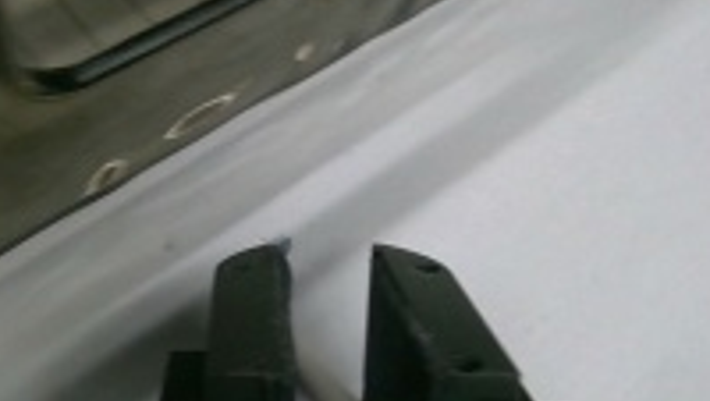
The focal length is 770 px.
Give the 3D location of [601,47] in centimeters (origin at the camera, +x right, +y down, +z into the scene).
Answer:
(4.9, -3.0, 16.5)

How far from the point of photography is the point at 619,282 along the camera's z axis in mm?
139

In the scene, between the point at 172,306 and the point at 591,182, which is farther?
the point at 591,182

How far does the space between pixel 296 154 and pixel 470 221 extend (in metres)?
0.032

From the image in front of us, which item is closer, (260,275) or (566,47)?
(260,275)

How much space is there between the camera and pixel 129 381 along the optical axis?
0.108 m

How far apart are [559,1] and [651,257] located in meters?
0.057

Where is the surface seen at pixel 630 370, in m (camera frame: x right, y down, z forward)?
(0.045, 0.028, 0.131)

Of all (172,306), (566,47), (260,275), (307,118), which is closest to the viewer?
(260,275)

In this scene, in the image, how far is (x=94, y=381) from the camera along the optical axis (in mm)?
107

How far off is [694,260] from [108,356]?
104mm

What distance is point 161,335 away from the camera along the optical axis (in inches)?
4.44

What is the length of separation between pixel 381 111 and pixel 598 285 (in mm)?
48

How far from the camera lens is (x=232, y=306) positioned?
0.275ft

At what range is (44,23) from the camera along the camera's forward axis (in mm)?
128

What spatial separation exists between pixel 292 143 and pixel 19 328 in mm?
55

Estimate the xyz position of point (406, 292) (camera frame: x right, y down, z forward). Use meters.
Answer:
(0.006, 0.011, 0.088)

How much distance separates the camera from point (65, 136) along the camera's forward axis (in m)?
0.097

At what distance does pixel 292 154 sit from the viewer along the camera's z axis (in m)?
0.134

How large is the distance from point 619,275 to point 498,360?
0.237 ft

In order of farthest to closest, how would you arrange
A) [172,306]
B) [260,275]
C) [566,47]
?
[566,47] > [172,306] > [260,275]

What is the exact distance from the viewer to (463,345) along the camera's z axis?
7.7 centimetres
